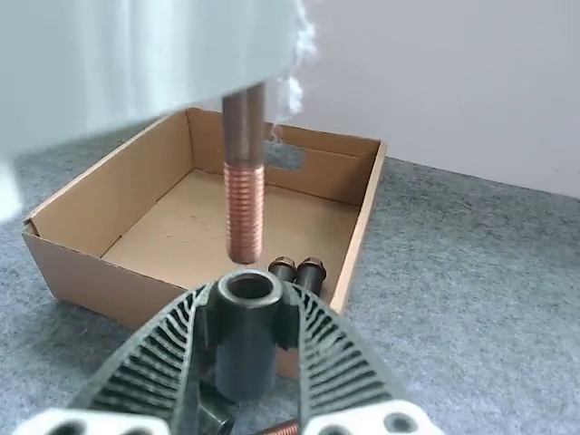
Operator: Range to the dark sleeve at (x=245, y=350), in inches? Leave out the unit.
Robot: 4.4
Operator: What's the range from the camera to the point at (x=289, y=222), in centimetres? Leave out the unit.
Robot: 35.7
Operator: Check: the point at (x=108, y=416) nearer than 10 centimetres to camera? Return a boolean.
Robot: true
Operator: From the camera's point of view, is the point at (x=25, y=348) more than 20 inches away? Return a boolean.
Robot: false
